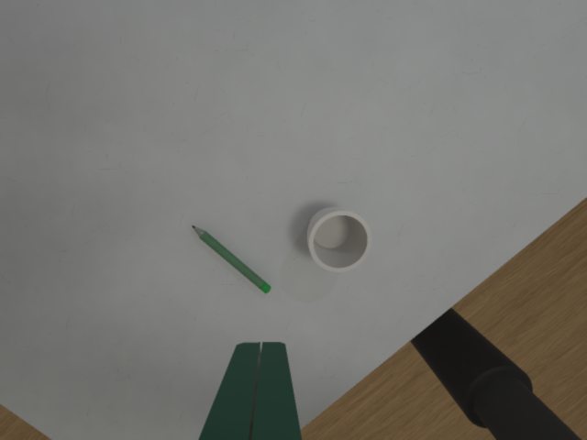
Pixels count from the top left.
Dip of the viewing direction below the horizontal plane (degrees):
75 deg
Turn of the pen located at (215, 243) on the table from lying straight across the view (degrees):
44 deg
